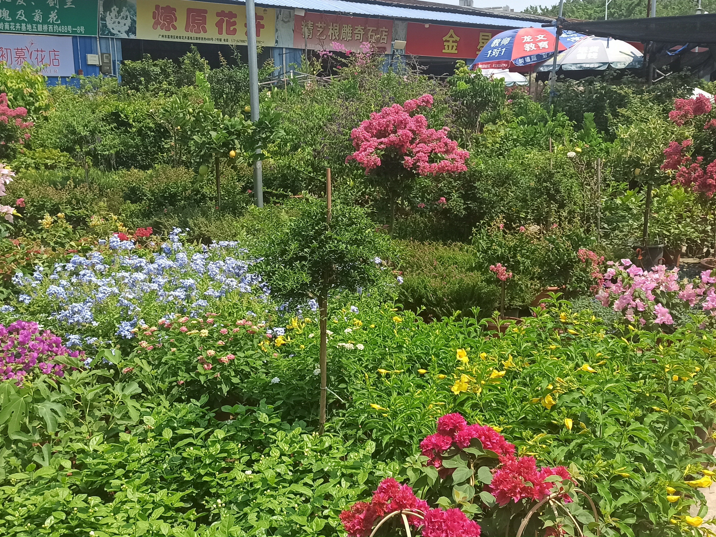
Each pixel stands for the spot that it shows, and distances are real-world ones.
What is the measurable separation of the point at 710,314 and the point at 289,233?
10.1ft

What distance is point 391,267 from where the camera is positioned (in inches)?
255

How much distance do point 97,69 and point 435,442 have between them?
72.5ft

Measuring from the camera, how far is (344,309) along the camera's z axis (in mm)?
4852

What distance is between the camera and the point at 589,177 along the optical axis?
7.79 meters

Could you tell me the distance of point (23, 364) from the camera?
157 inches

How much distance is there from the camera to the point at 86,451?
3345 mm

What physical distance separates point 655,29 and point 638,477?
10718mm

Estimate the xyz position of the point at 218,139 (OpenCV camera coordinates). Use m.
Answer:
(-1.64, -1.53, 8.65)

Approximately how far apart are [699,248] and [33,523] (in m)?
7.12

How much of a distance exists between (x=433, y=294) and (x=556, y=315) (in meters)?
1.23

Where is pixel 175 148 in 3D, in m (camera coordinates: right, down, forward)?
(-2.95, -1.95, 11.89)

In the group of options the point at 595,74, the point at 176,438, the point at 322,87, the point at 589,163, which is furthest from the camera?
the point at 595,74

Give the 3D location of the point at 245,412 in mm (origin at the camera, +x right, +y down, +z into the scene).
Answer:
(-584, 751, 3826)

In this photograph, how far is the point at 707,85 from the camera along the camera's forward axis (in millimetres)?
10637

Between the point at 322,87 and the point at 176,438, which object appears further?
the point at 322,87

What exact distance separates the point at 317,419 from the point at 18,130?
1060 centimetres

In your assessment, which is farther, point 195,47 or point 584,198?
point 195,47

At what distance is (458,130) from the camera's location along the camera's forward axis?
38.8ft

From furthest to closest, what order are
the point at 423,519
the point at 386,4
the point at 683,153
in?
the point at 386,4, the point at 683,153, the point at 423,519

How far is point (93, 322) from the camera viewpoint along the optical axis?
4.56m

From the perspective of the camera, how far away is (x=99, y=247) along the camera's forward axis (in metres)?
6.81

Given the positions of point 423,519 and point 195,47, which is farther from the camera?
point 195,47
